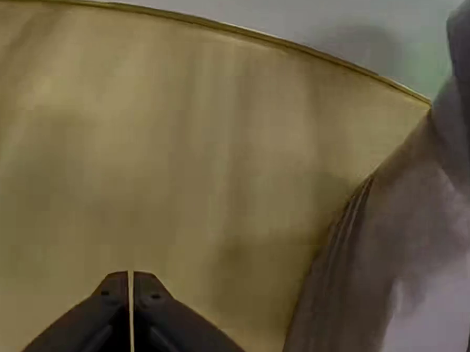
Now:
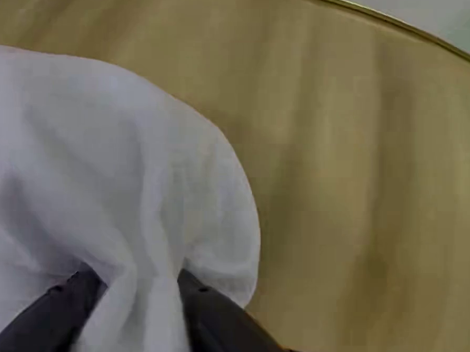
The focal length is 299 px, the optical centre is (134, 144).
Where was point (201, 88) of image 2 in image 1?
[115, 168]
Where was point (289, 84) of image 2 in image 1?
[213, 152]
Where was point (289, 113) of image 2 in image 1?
[216, 190]
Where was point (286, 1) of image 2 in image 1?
[204, 39]
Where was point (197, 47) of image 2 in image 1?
[106, 110]
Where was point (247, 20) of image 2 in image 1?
[162, 69]
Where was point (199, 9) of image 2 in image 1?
[106, 55]
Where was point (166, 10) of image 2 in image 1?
[66, 58]
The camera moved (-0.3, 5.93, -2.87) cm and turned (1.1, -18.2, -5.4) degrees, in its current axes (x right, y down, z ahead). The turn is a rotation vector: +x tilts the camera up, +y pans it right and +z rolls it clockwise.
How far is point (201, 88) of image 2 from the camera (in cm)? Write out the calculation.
Match in image 1: (115, 168)
Lens distortion: small
Corrected for the turn = (115, 168) rotated by (-1.1, 18.2, 5.4) degrees = (209, 177)
Disparity in y = 177 - 88 = 89 px
Pixels from centre = 177 - 144 = 33 px
Depth = (focal length * move down - pixels from centre * move ahead) / disparity = (299 * 5.93 - 33 * (-2.87)) / 89 = (1773.07 - (-94.71)) / 89 = 1867.78 / 89 = 21.0 cm
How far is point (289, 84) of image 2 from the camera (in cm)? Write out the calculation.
Match in image 1: (213, 152)
Lens distortion: too large to triangulate
Depth ~ 19.4 cm
